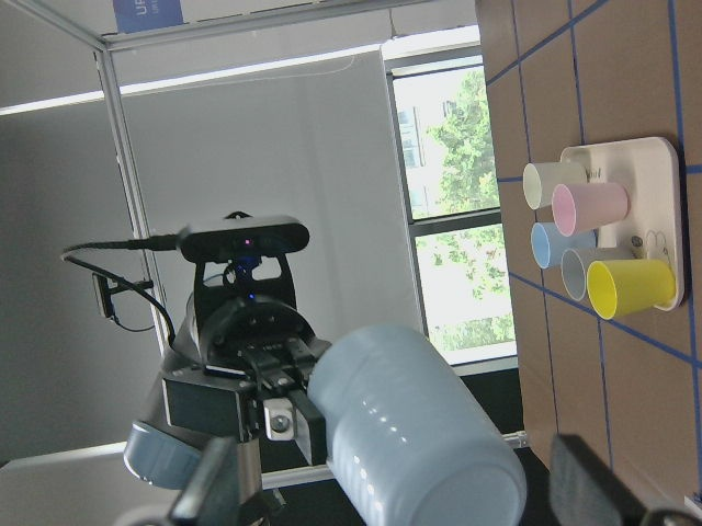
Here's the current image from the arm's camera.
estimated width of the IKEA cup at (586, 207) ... 65 mm
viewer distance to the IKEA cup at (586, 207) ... 700 mm
